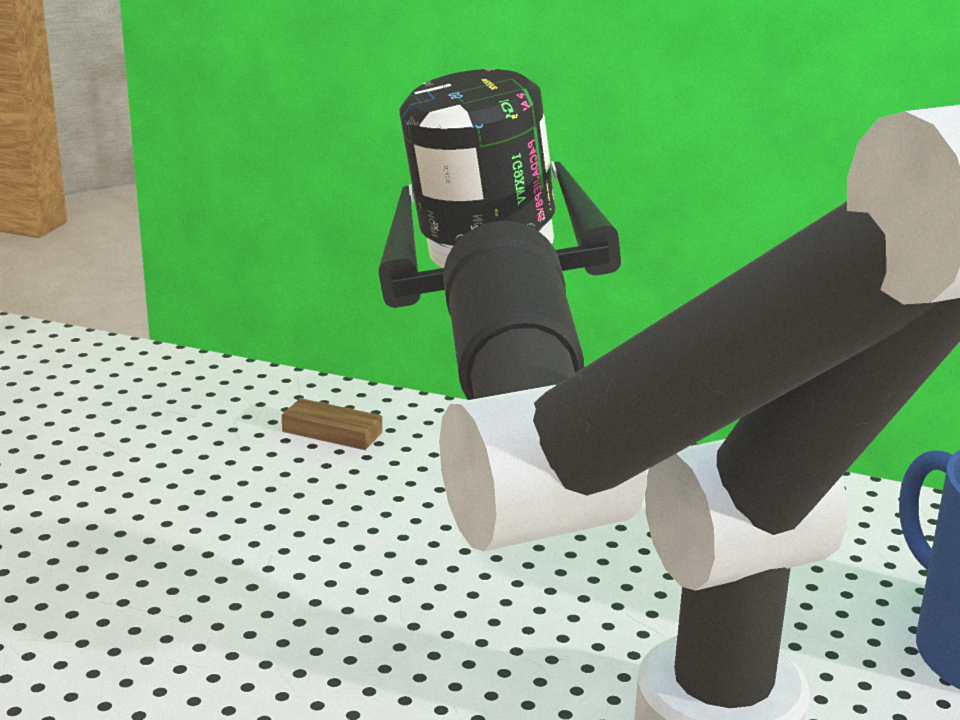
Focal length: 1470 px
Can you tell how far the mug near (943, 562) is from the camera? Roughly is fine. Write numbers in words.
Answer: six hundred ninety-five millimetres
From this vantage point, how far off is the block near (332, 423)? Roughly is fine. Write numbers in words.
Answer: eight hundred ninety-eight millimetres
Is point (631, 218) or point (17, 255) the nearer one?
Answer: point (631, 218)
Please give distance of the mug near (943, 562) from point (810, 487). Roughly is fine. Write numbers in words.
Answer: one hundred seventy-five millimetres
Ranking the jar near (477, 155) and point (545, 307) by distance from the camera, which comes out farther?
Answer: the jar near (477, 155)
